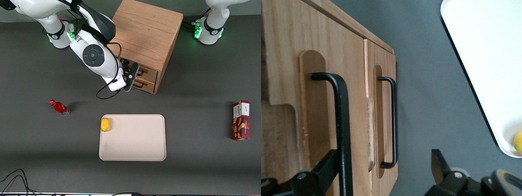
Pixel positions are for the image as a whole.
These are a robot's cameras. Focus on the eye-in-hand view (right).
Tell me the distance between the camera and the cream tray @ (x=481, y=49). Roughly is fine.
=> about 0.34 metres
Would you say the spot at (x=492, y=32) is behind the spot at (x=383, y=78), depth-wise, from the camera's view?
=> yes
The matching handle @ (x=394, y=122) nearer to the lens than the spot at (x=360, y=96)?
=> no
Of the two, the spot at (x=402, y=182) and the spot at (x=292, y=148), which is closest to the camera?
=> the spot at (x=292, y=148)
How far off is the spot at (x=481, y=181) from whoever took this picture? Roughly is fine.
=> about 0.09 metres
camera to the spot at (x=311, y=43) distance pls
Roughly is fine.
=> about 0.15 metres
